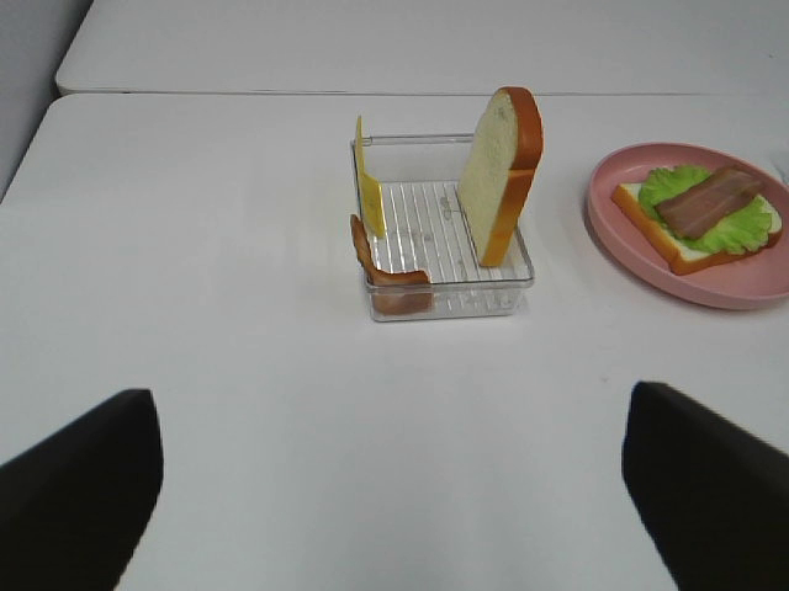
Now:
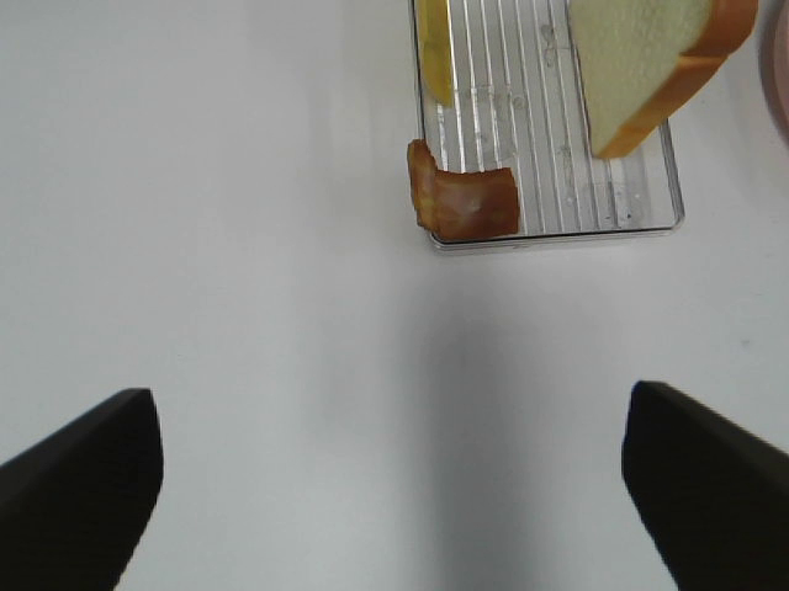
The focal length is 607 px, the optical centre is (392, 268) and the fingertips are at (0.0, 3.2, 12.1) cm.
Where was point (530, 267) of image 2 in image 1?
[441, 330]
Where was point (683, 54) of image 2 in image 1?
[510, 169]
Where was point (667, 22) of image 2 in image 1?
[501, 159]
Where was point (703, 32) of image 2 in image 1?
[517, 152]
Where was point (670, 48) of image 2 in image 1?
[504, 170]
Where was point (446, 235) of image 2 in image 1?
[381, 310]
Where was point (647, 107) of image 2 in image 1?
[501, 213]
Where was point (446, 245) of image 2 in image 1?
[382, 317]
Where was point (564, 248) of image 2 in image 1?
[464, 318]
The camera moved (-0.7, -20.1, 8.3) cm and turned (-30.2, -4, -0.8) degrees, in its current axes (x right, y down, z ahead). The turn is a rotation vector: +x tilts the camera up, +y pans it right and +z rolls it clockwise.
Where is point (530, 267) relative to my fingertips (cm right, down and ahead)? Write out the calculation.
In image 1: (441, 330)
Lens distortion: small
Without the rotation = (441, 330) rotated by (30.2, 4, 0.8) degrees = (493, -7)
Disparity in y = -7 - 267 = -274 px
Pixels from centre = -7 - 268 = -275 px
Depth = (focal length × move down - pixels from centre × move ahead) / disparity = (607 × (-20.1) - (-275) × 8.3) / (-274) = (-12200.7 - (-2282.5)) / (-274) = -9918.2 / (-274) = 36.2 cm
Right of the camera = (x - centre x) × depth / focal length = (530 - 392) × 36.2 / 607 = 8.2 cm
Down from the camera = (y - centre y) × depth / focal length = (267 - 268) × 36.2 / 607 = -0.1 cm
Offset = (right, down, depth) - fingertips = (8.2, -0.1, 36.2) - (0.0, 3.2, 12.1) = (8.2, -3.3, 24.1) cm
Between the fingers? no
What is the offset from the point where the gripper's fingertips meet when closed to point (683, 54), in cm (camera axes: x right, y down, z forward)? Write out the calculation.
In image 1: (510, 169)
Lens distortion: small
Without the rotation = (510, 169) rotated by (30.2, 4, 0.8) degrees = (600, -236)
Disparity in y = -236 - 54 = -290 px
Pixels from centre = -236 - 268 = -504 px
Depth = (focal length × move down - pixels from centre × move ahead) / disparity = (607 × (-20.1) - (-504) × 8.3) / (-290) = (-12200.7 - (-4183.2)) / (-290) = -8017.5 / (-290) = 27.6 cm
Right of the camera ≈ 13.1 cm
Down from the camera ≈ -9.7 cm
Offset = (right, down, depth) - fingertips = (13.1, -9.7, 27.6) - (0.0, 3.2, 12.1) = (13.1, -12.9, 15.5) cm
Between the fingers? no
